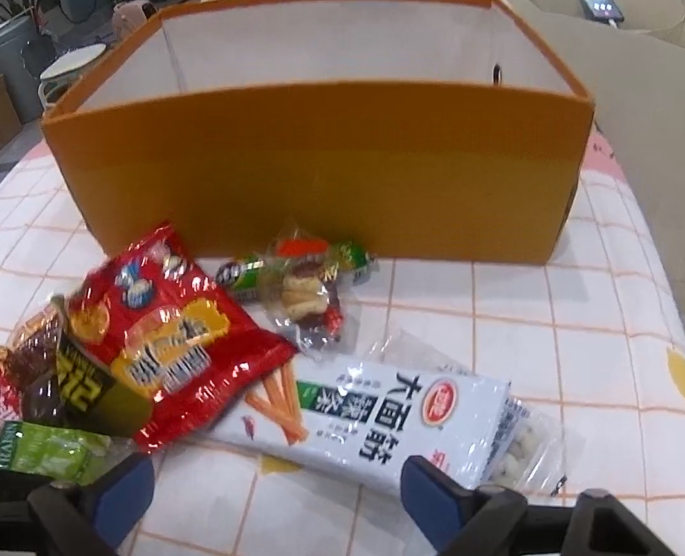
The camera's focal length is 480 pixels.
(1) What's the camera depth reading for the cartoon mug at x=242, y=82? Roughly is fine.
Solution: Not visible
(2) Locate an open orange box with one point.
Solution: x=319, y=171
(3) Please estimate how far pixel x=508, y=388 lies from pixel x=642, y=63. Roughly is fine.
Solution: 67 cm
